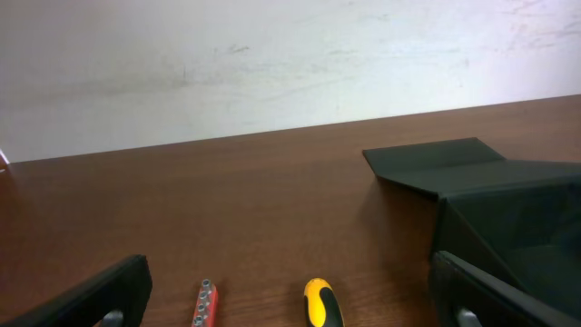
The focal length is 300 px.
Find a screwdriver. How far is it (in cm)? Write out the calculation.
Location: (321, 304)
Opposite edges: (305, 305), (337, 301)
Size in the image = sqrt((337 - 305)^2 + (305 - 301)^2) = 32 px
Real size ≈ 2.6 cm
Depth = focal length * real size / size in the image = 300 * 2.6 / 32 = 24.4 cm
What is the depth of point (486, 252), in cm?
21.4
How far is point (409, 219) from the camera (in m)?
0.362
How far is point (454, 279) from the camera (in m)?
0.081
